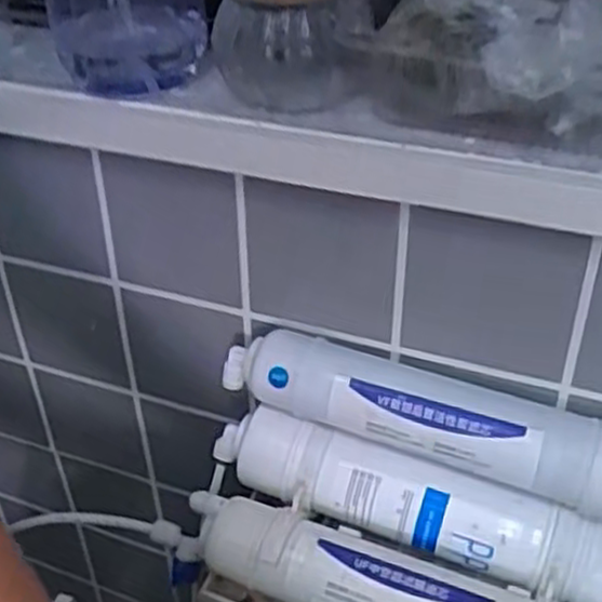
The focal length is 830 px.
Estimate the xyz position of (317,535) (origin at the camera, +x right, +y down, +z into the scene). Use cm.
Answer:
(0.9, 13.4, 47.0)

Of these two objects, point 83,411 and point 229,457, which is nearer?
point 229,457

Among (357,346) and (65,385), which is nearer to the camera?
(357,346)

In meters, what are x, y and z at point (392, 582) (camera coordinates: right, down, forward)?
(0.049, 0.151, 0.443)

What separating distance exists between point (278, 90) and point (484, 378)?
0.654 ft

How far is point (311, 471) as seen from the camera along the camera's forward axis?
49.7 centimetres

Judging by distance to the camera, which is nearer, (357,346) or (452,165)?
(452,165)

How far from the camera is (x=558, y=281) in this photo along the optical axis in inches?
17.91

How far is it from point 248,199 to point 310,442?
15.4 cm

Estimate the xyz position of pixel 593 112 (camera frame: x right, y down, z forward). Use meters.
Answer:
(0.141, -0.090, 0.403)

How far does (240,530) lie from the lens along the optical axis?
18.72 inches

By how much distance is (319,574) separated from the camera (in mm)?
448

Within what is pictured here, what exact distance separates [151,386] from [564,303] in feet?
0.984

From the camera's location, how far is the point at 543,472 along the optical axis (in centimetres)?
44.8

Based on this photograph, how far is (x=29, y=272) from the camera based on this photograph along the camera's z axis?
604 millimetres

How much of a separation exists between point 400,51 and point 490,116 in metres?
0.057

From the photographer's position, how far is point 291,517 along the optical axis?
47.9 cm

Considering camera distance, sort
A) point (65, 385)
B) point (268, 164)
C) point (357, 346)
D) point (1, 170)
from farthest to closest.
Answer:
point (65, 385)
point (1, 170)
point (357, 346)
point (268, 164)

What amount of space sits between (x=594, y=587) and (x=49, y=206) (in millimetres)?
411

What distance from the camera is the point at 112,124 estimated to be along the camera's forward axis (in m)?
0.463

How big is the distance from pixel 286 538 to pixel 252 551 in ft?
0.070

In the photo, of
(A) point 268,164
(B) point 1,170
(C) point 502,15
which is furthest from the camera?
(B) point 1,170

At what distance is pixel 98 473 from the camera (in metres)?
0.706
